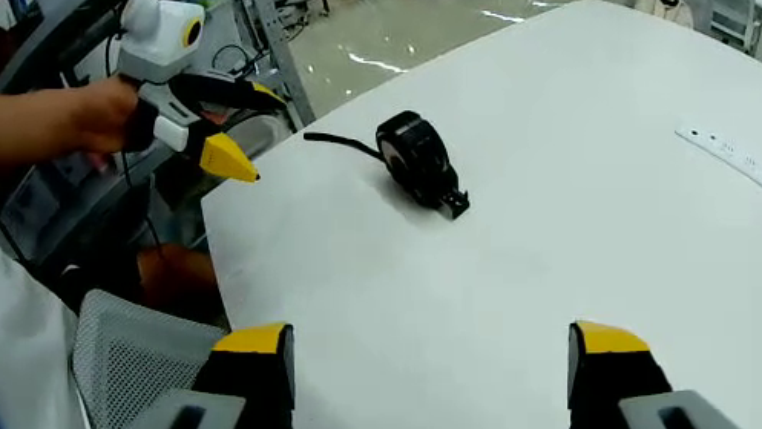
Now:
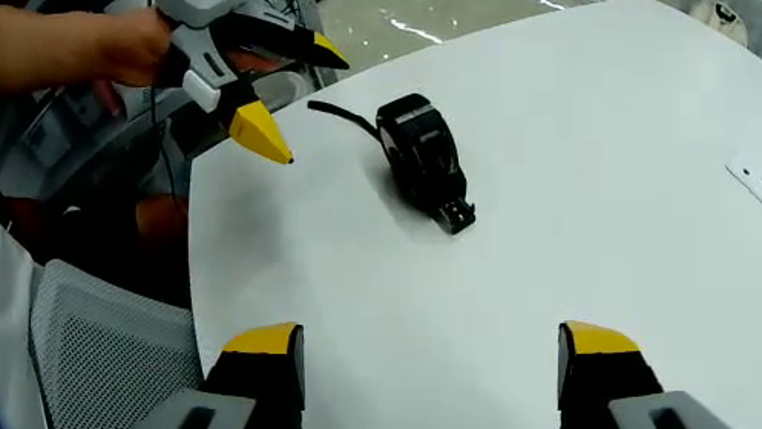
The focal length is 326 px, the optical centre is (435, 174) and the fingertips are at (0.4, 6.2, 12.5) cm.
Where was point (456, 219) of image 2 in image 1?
[455, 206]
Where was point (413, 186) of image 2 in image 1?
[416, 186]
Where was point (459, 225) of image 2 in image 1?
[458, 211]
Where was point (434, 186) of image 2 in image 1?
[432, 182]
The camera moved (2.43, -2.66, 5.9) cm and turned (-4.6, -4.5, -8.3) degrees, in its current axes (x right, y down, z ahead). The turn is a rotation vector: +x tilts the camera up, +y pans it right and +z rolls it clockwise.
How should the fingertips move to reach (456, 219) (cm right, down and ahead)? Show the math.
In image 1: (455, 206)
Lens distortion: small
With the camera's turn undone = (455, 206) rotated by (4.6, 4.5, 8.3) degrees = (478, 184)
Parallax in y = 184 - 219 = -35 px
Pixels from centre = 184 - 174 = 10 px
Depth = (focal length × move down - pixels from centre × move ahead) / parallax = (326 × (-2.66) - 10 × 5.9) / (-35) = (-867.16 - 59) / (-35) = -926.16 / (-35) = 26.5 cm
Right of the camera = (x - centre x) × depth / focal length = (456 - 435) × 26.5 / 326 = 1.7 cm
Down from the camera = (y - centre y) × depth / focal length = (219 - 174) × 26.5 / 326 = 3.7 cm
From the fingertips = (right, down, depth) - fingertips = (1.7, 3.7, 26.5) - (0.4, 6.2, 12.5) = (1.3, -2.5, 14.0) cm
Is that point where the fingertips would close? no
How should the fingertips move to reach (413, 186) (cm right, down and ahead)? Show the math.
In image 1: (416, 186)
Lens distortion: small
With the camera's turn undone = (416, 186) rotated by (4.6, 4.5, 8.3) degrees = (442, 159)
Parallax in x = 442 - 413 = 29 px
Pixels from centre = 442 - 435 = 7 px
Depth = (focal length × move right - pixels from centre × move ahead) / parallax = (326 × 2.43 - 7 × 5.9) / 29 = (792.18 - 41.3) / 29 = 750.88 / 29 = 25.9 cm
Right of the camera = (x - centre x) × depth / focal length = (413 - 435) × 25.9 / 326 = -1.7 cm
Down from the camera = (y - centre y) × depth / focal length = (186 - 174) × 25.9 / 326 = 1.0 cm
From the fingertips = (right, down, depth) - fingertips = (-1.7, 1.0, 25.9) - (0.4, 6.2, 12.5) = (-2.1, -5.2, 13.4) cm
Is that point where the fingertips would close? no
